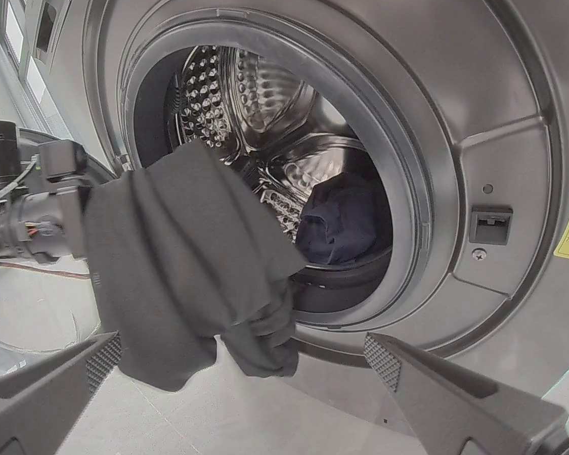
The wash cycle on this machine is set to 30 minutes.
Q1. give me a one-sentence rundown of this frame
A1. A robot arm holds a dark grey garment in front of an open front-loading washing machine with a navy item in its drum, with two gripper jaws visible at the bottom of the view.

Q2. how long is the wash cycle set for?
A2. The wash cycle is set to 30 minutes.

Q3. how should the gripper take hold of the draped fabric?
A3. Pinch a loose fold and lift gently.

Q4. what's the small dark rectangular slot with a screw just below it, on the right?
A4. It looks like the door latch slot on the front of the machine.

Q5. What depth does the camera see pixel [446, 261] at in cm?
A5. Around 15.3 cm.

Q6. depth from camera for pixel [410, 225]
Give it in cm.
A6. 14.9 cm from the camera.

